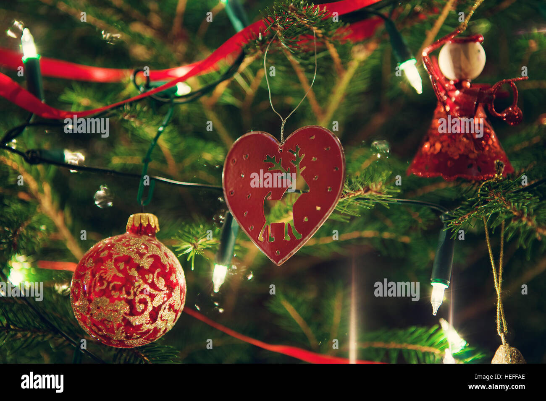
Query: How wide is the glass bead ornament @ (128, 286), so I know how far to open the claw (millimeters)?
Result: 57mm
Query: Set the gripper width for the red heart ornament @ (271, 184): how wide is it (millimeters)?
Result: 63mm
Query: distance from camera to the glass bead ornament @ (128, 286) (millimeters)?
Result: 303mm
Query: The metal angel ornament @ (463, 114): how long (millimeters)?
Result: 78mm
Query: Range to the red heart ornament @ (271, 184) (millimeters)?
Result: 325mm
